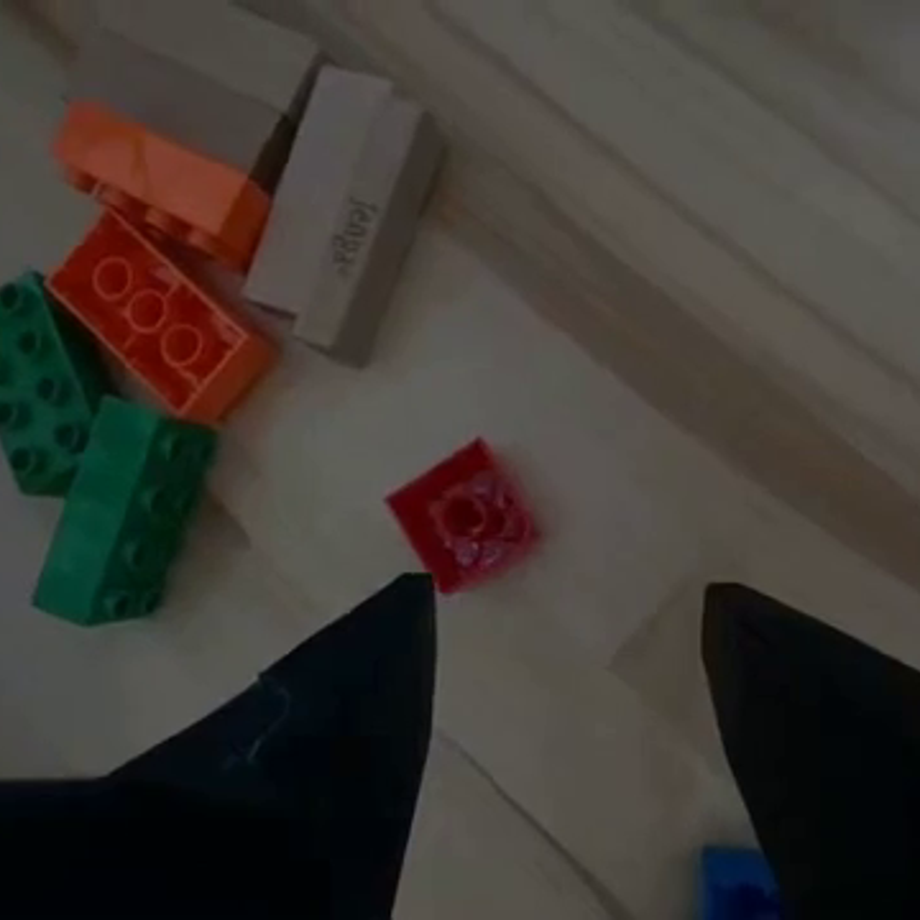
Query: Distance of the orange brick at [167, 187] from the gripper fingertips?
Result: about 19.5 centimeters
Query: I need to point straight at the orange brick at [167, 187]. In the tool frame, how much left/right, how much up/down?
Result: left by 10.7 centimeters; up by 4.7 centimeters
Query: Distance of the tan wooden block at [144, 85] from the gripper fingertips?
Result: about 24.1 centimeters
